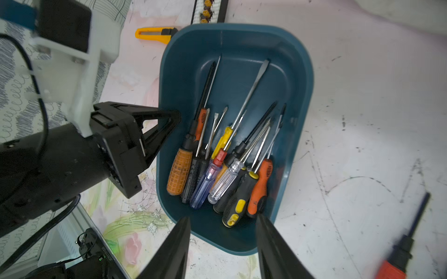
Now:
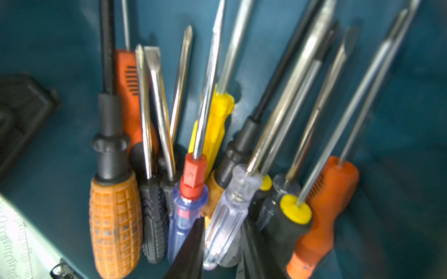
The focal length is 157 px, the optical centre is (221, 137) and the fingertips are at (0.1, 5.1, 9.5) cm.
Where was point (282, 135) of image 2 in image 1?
[253, 151]
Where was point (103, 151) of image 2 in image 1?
[187, 138]
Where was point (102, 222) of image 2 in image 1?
[178, 164]
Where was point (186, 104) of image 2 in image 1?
[218, 131]
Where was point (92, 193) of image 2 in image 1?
[178, 153]
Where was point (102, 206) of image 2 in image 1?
[181, 157]
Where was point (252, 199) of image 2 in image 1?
[238, 172]
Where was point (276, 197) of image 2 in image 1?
[247, 172]
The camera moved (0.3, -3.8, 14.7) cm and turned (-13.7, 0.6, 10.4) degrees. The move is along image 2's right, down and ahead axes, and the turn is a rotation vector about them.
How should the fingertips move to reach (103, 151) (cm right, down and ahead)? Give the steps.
Same point in image 1: (187, 138)
Lens distortion: small
With the camera's turn undone = (187, 138) rotated by (13.7, -0.6, -10.4) degrees = (182, 106)
Shift in x = 182 - 103 = 79 px
Pixels from centre = 182 - 221 = -39 px
Depth = (focal length × move right - pixels from centre × move ahead) / shift = (157 × 0.3 - (-39) × 14.7) / 79 = (47.1 - (-573.3)) / 79 = 620.4 / 79 = 7.9 cm
Right of the camera = (x - centre x) × depth / focal length = (103 - 221) × 7.9 / 157 = -5.9 cm
Down from the camera = (y - centre y) × depth / focal length = (151 - 137) × 7.9 / 157 = 0.7 cm
From the fingertips = (right, down, depth) - fingertips = (-5.9, 0.7, 7.9) - (0.1, 5.1, 9.5) = (-6.0, -4.4, -1.6) cm
Would the fingertips close on that exact spot? no
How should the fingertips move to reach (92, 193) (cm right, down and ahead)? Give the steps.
Same point in image 1: (178, 153)
Lens distortion: small
With the camera's turn undone = (178, 153) rotated by (13.7, -0.6, -10.4) degrees = (176, 123)
Shift in x = 176 - 92 = 84 px
Pixels from centre = 176 - 221 = -45 px
Depth = (focal length × move right - pixels from centre × move ahead) / shift = (157 × 0.3 - (-45) × 14.7) / 84 = (47.1 - (-661.5)) / 84 = 708.6 / 84 = 8.4 cm
Right of the camera = (x - centre x) × depth / focal length = (92 - 221) × 8.4 / 157 = -6.9 cm
Down from the camera = (y - centre y) × depth / focal length = (193 - 137) × 8.4 / 157 = 3.0 cm
From the fingertips = (right, down, depth) - fingertips = (-6.9, 3.0, 8.4) - (0.1, 5.1, 9.5) = (-7.0, -2.1, -1.1) cm
Would the fingertips close on that exact spot? no
